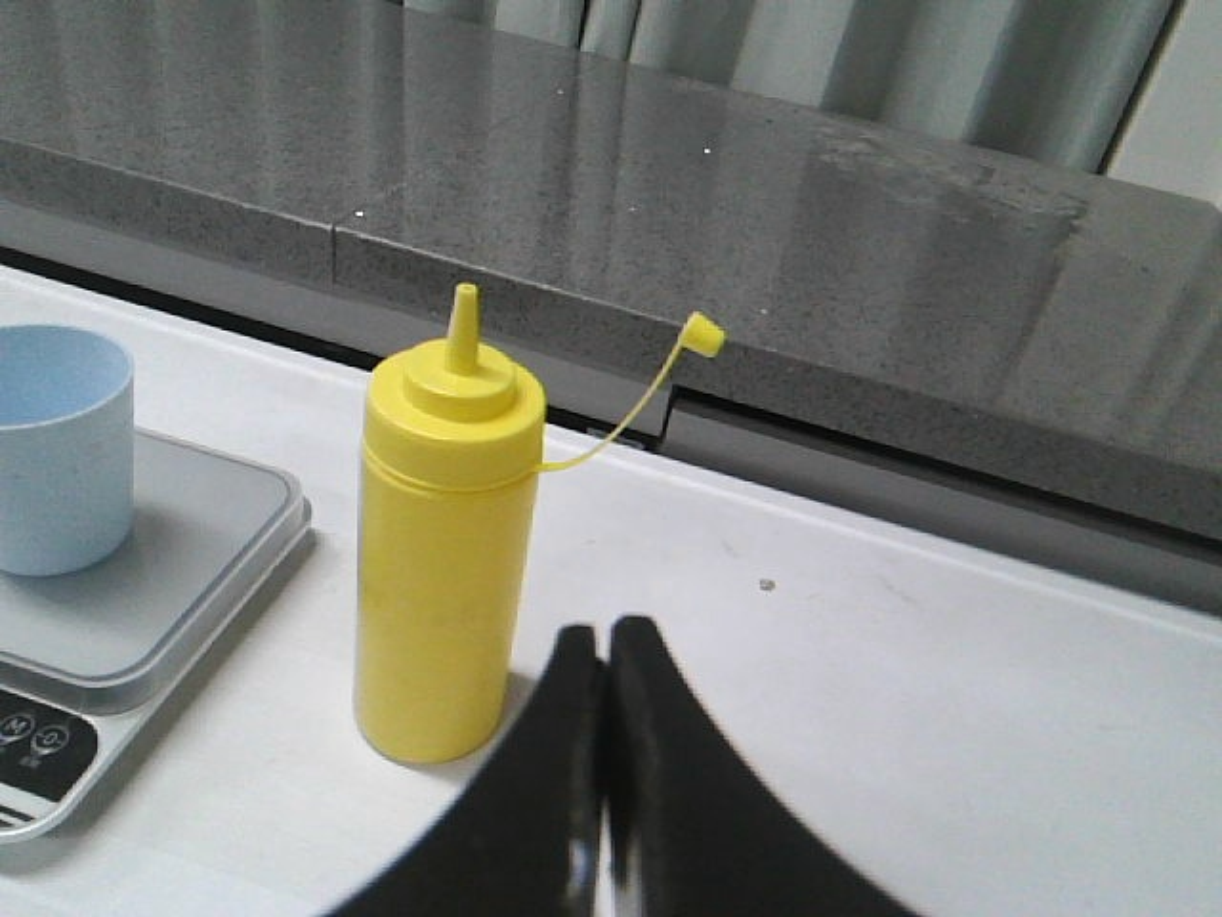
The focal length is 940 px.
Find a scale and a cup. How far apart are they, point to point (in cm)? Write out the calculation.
Scale: pixel (100, 640), depth ≈ 36.3 cm
Cup: pixel (65, 377), depth ≈ 38.8 cm
Gap in the image plane ≈ 10.6 cm
Depth gap = 38.8 - 36.3 = 2.5 cm
Total distance = √(gap in the image plane² + depth gap²) = √(10.6² + 2.5²) = 10.9 cm
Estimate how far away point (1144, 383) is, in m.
0.585
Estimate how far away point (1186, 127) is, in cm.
96.9
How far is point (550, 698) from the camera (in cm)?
9.3
